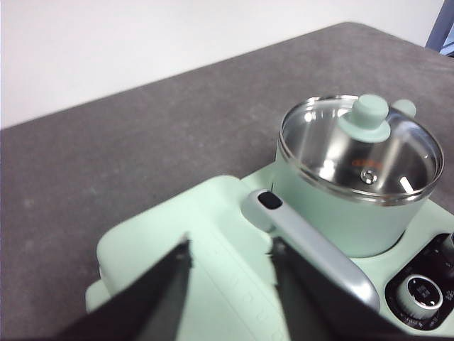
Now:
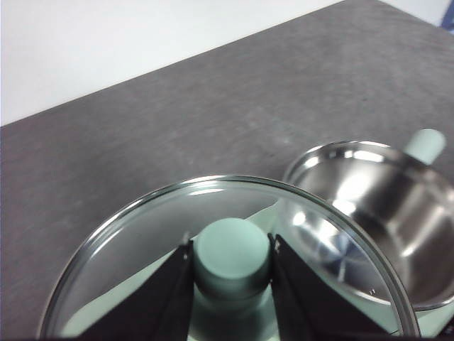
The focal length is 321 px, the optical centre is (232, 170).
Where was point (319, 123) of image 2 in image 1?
hidden
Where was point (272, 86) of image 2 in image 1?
[272, 88]
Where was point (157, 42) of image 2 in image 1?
[171, 52]
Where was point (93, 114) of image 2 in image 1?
[114, 109]
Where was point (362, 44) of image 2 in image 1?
[350, 57]
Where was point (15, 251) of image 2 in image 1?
[48, 211]
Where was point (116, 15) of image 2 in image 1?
[138, 26]
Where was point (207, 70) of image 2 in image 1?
[214, 77]
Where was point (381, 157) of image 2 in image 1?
hidden
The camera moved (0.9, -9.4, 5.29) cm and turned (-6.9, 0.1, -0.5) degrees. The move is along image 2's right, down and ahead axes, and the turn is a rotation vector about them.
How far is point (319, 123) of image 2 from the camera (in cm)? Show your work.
In image 1: hidden, so can't triangulate
Estimated depth: about 53.6 cm
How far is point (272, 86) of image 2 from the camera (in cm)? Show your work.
In image 1: (272, 88)
Lens distortion: small
With the camera's turn undone = (272, 88) rotated by (6.9, -0.1, 0.5) degrees = (274, 46)
Parallax in y = 46 - 86 = -40 px
Pixels from centre = 46 - 170 = -124 px
Depth = (focal length * move down - pixels from centre * move ahead) / parallax = (321 * (-9.4) - (-124) * 5.29) / (-40) = (-3017.4 - (-655.96)) / (-40) = -2361.44 / (-40) = 59.0 cm
